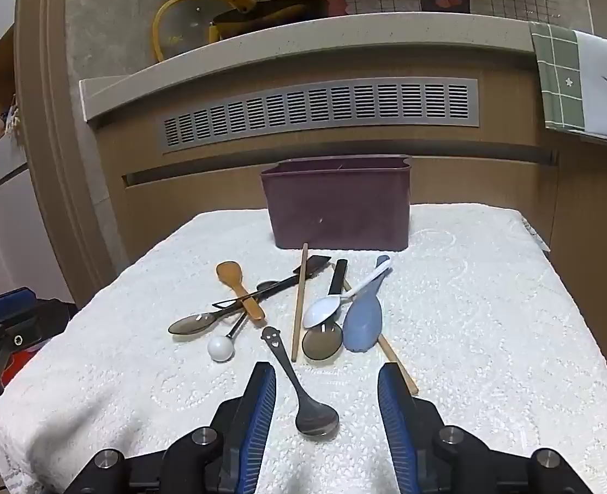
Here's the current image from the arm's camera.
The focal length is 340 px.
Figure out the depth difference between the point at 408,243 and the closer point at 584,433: 27.4 centimetres.
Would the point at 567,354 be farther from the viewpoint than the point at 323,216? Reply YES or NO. NO.
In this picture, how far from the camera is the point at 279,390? The depth is 22.8 centimetres.
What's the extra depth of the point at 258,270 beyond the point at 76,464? by 23.9 centimetres
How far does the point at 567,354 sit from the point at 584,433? The distance is about 8.0 centimetres.
